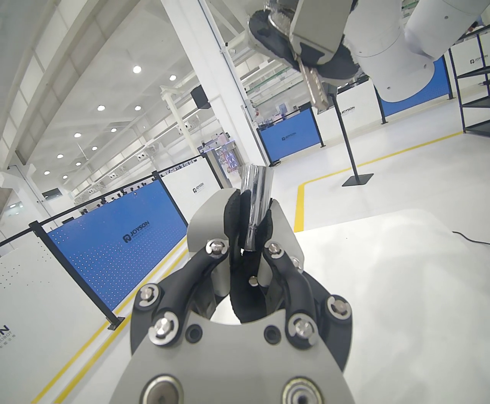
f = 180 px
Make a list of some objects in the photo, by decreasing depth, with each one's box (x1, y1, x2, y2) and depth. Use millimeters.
1. blue partition panel: [260, 109, 320, 161], 4836 mm
2. white partition panel: [313, 80, 381, 144], 4156 mm
3. white partition panel: [162, 158, 220, 222], 3311 mm
4. black metal stand: [332, 97, 374, 187], 2177 mm
5. blue partition panel: [49, 181, 186, 310], 1936 mm

